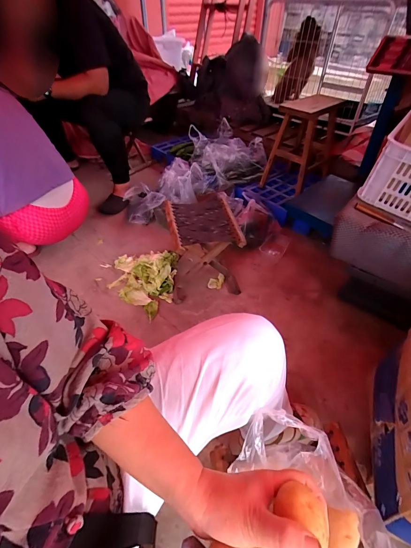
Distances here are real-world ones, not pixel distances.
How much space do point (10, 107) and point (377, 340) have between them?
1.797 meters

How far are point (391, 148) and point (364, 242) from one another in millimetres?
249

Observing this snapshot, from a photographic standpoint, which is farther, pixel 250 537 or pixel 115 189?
pixel 115 189

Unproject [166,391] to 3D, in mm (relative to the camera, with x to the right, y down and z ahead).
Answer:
(-58, 175, 416)

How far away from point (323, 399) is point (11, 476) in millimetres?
902

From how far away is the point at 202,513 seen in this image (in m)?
0.247

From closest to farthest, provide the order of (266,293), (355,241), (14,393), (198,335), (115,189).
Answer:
(14,393)
(198,335)
(355,241)
(266,293)
(115,189)

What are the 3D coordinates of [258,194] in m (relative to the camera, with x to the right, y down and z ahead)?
(0.370, -0.556, 1.954)

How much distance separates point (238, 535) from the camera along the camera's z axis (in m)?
0.231

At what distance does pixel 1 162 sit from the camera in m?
1.335

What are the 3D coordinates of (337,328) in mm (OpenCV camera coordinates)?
(491, 202, 1049)

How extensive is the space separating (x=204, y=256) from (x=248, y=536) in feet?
3.299

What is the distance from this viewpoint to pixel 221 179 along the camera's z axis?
6.602 feet

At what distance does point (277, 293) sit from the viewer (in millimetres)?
1282

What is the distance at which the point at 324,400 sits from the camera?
2.967ft

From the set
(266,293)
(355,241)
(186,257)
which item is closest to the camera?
(355,241)

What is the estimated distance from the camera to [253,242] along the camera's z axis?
60.28 inches

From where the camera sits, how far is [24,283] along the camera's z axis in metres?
0.238

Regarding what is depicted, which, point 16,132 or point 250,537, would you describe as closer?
point 250,537

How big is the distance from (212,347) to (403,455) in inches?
12.23

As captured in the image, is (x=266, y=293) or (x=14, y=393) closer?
(x=14, y=393)

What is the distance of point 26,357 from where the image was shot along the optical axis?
238mm

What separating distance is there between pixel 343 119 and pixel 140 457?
2775 millimetres
